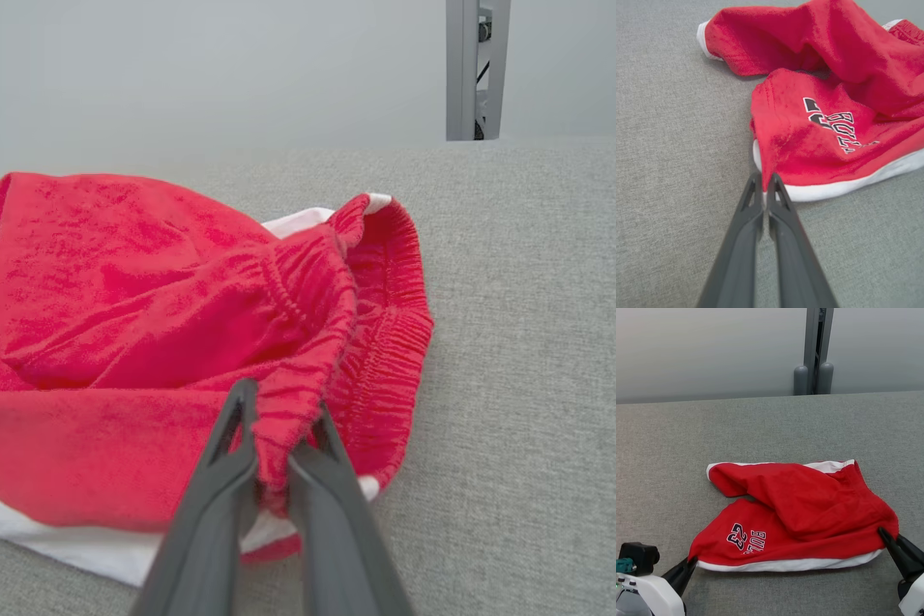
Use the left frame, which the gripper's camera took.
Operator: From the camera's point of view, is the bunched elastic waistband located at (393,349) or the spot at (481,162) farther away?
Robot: spot at (481,162)
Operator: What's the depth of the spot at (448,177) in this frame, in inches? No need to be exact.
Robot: 12
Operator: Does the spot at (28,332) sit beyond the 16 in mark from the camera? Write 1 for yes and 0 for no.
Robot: 0
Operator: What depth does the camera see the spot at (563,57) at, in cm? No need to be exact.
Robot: 55
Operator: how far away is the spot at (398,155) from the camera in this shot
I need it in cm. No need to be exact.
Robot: 36
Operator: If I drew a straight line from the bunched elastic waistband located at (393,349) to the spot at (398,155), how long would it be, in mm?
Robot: 222
